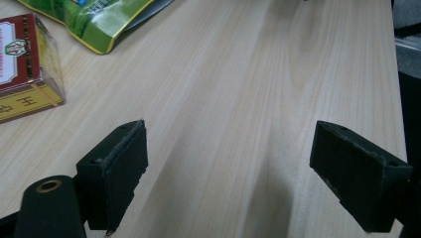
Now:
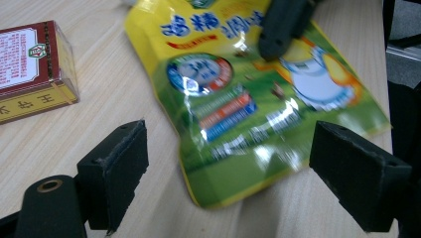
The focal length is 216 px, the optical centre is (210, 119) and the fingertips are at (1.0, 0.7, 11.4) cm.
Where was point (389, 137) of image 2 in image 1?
[402, 136]
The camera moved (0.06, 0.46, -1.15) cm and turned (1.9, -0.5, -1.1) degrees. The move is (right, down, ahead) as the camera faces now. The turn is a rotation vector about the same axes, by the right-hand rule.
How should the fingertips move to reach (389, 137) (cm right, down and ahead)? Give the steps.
In image 1: (402, 136)
Lens distortion: small
Corrected for the turn = (402, 136) rotated by (-1.9, 0.5, 1.1) degrees = (406, 147)
Shift in x = 406 − 389 = 17 px
Pixels from centre = 406 − 210 = 196 px
Depth = (focal length × move right − pixels from centre × move ahead) ÷ shift = (216 × 0.06 − 196 × (-1.15)) ÷ 17 = (12.96 − (-225.4)) ÷ 17 = 238.36 ÷ 17 = 14.0 cm
Right of the camera = (x − centre x) × depth ÷ focal length = (389 − 210) × 14.0 ÷ 216 = 11.6 cm
Down from the camera = (y − centre y) × depth ÷ focal length = (137 − 119) × 14.0 ÷ 216 = 1.2 cm
From the fingertips = (right, down, depth) − fingertips = (11.6, 1.2, 14.0) − (1.0, 0.7, 11.4) = (10.6, 0.5, 2.6) cm
If I closed now, would that point be between the fingertips? no
